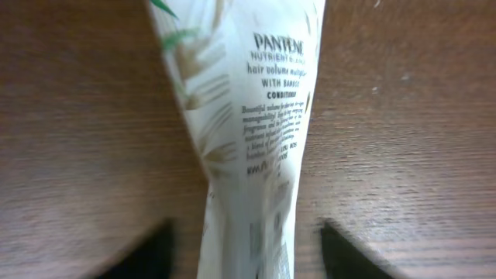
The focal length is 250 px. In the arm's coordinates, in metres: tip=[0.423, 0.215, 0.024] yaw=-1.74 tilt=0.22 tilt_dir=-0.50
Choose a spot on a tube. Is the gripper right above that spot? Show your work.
Tube: pixel (240, 43)
Where the gripper would land: (241, 195)
Gap right in the picture ≈ -0.001 m
Gap up in the picture ≈ 0.066 m
Picture right, in the arm's axes = (cos(yaw), sin(yaw)) = (cos(-1.74), sin(-1.74)) = (-0.168, -0.986)
Picture up, in the arm's axes = (-sin(yaw), cos(yaw)) = (0.986, -0.168)
Move = gap right × picture right + gap up × picture up = -0.001 × (-0.168, -0.986) + 0.066 × (0.986, -0.168) = (0.065, -0.010) m
New position = tip + move = (0.423, 0.215) + (0.065, -0.010) = (0.488, 0.205) m
Length of the move = √(0.065² + (-0.010)²) = 0.066 m
Lined up (within 0.02 m)? 0.066 ≥ 0.02, so no
